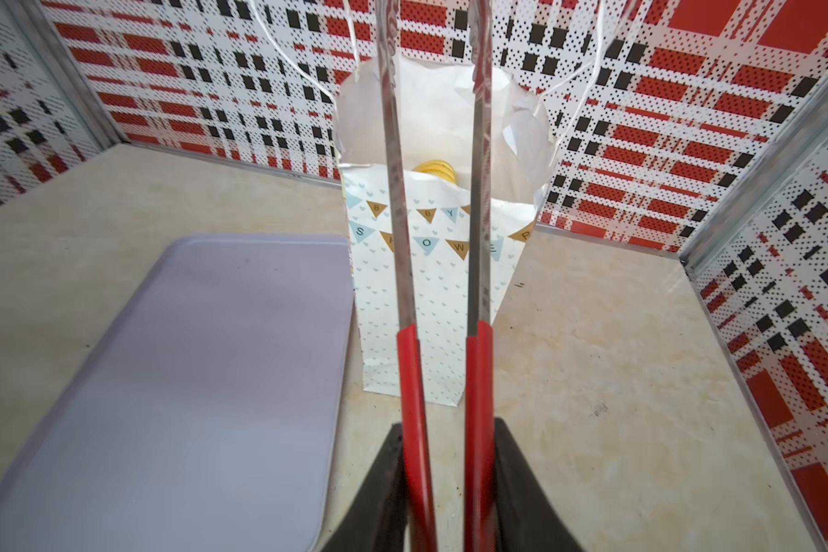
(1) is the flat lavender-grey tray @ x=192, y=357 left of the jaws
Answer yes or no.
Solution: yes
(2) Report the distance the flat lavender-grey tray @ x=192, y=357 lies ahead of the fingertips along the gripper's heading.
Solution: 212 millimetres
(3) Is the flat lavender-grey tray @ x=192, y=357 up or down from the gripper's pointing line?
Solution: down
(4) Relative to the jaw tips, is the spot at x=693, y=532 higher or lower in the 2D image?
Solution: lower
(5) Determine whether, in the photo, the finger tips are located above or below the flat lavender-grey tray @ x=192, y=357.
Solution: below
